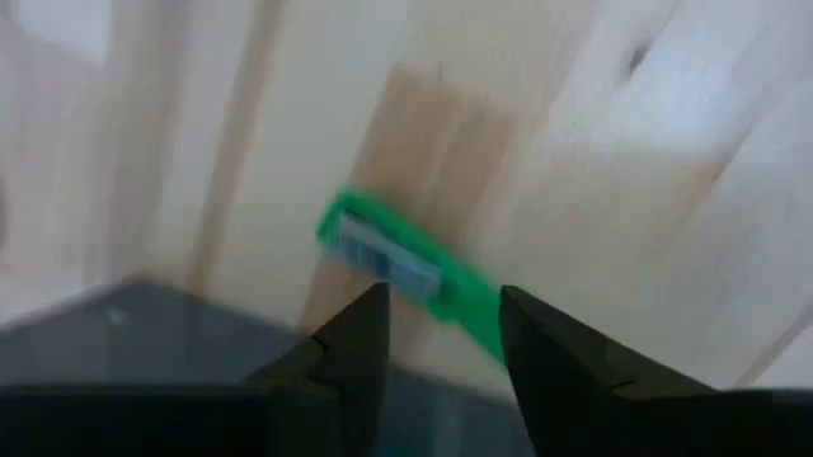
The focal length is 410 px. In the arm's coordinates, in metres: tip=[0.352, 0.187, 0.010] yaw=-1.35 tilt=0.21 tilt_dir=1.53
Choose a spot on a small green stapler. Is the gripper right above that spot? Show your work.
Small green stapler: at (405, 267)
Going straight down, the gripper lands at: (451, 283)
Error right in the picture: about -0.013 m
Error up in the picture: about 0.007 m
Picture right, in the arm's axes = (cos(yaw), sin(yaw)) = (cos(-1.35), sin(-1.35)) = (0.219, -0.976)
Picture up, in the arm's axes = (-sin(yaw), cos(yaw)) = (0.976, 0.219)
Move = error right * picture right + error up * picture up = -0.013 * (0.219, -0.976) + 0.007 * (0.976, 0.219) = (0.004, 0.014) m
Goal = tip + move = (0.352, 0.187) + (0.004, 0.014) = (0.356, 0.201) m
Length of the move = sqrt(0.004^2 + 0.014^2) = 0.015 m
Lined up (within 0.02 m)? 0.015 < 0.02, so yes
